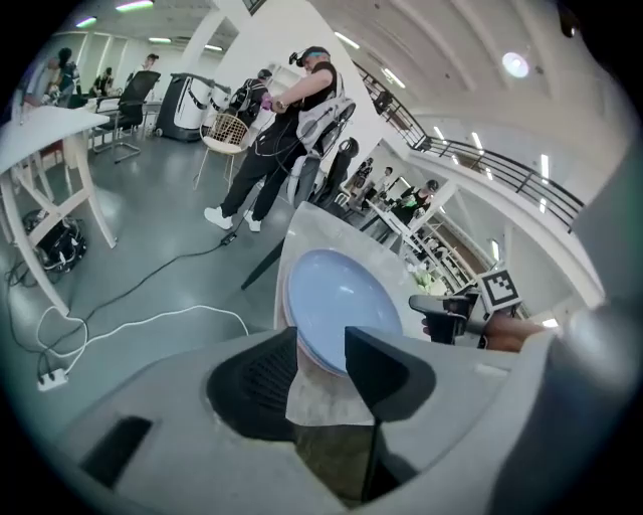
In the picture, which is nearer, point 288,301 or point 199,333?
point 288,301

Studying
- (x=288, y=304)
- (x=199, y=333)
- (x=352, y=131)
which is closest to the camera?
(x=288, y=304)

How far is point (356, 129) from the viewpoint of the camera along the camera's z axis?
2764mm

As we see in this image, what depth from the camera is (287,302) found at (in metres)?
0.205

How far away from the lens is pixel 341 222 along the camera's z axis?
2.142 feet

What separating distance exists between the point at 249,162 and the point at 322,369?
3.973ft

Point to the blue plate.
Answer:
(337,302)

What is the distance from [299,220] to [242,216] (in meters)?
1.197

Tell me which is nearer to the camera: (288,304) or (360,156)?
(288,304)

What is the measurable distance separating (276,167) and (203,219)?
2.487ft

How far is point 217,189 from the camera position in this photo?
1413 mm

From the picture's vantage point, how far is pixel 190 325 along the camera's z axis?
1.983ft

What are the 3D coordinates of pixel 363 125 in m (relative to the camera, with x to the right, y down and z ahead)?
(0.922, -2.839, 2.710)

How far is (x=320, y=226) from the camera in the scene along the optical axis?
20.13 inches

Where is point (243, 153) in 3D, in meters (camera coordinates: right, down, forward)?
(-1.601, -2.056, 2.590)

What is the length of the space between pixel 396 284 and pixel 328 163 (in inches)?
131.90

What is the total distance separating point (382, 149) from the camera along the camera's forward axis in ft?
15.487

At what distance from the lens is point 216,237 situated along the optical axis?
1.053m
